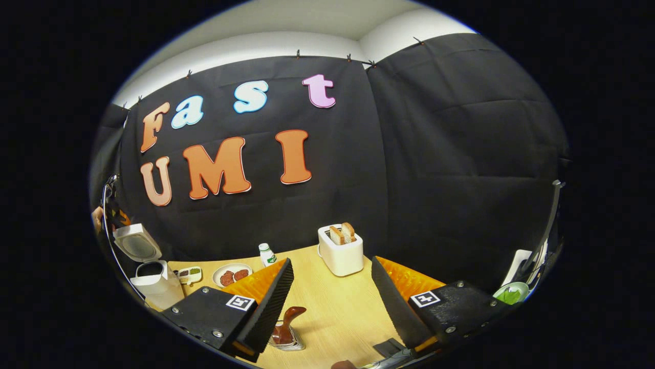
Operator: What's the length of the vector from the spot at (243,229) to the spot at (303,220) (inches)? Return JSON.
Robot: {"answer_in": 12.9}
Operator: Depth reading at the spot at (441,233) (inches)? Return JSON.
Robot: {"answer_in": 24.9}
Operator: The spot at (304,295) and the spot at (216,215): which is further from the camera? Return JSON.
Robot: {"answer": "spot at (216,215)"}
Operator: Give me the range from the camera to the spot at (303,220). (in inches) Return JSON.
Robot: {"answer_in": 32.8}
